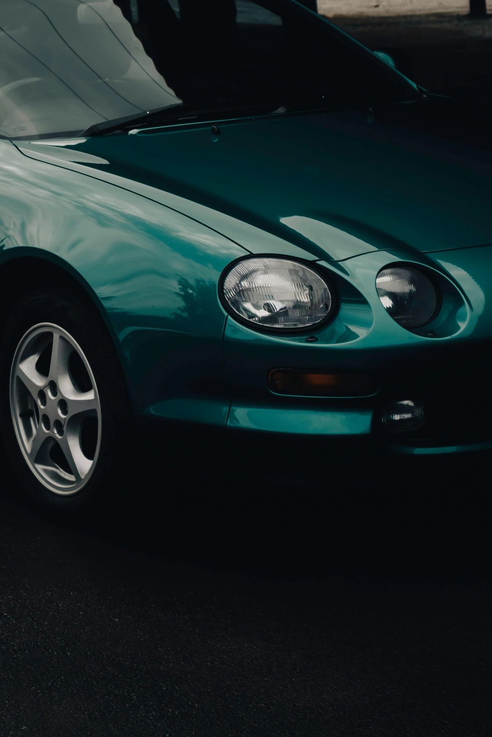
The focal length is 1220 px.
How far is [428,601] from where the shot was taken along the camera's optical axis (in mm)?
3115

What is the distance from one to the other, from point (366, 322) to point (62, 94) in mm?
1546

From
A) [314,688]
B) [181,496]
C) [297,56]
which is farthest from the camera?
[297,56]

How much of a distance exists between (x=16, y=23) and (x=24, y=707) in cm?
244

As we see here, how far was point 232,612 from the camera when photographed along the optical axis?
10.2ft

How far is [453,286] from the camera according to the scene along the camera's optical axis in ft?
10.3

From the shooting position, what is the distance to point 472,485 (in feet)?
12.5

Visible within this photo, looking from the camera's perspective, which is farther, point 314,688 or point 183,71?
point 183,71

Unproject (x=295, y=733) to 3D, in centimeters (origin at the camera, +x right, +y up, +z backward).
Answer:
(10, -76, -253)

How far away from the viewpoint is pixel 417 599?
3.13m

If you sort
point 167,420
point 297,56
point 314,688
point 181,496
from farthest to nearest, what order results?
point 297,56 > point 181,496 > point 167,420 > point 314,688

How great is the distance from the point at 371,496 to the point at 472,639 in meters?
0.86

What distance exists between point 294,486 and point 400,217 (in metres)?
0.79

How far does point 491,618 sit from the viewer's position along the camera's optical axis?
302 cm

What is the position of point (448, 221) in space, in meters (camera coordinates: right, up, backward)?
(0.55, 0.40, -3.33)

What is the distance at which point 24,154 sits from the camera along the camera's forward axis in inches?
146

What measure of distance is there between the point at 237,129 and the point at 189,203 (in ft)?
2.28

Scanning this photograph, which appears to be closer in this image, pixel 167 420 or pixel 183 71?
pixel 167 420

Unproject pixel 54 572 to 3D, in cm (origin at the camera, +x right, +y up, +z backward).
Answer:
(-53, -56, -336)

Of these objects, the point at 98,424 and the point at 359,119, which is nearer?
the point at 98,424

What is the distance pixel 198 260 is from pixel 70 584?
3.08 feet

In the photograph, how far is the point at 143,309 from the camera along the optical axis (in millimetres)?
3216

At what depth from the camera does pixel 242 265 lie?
312cm
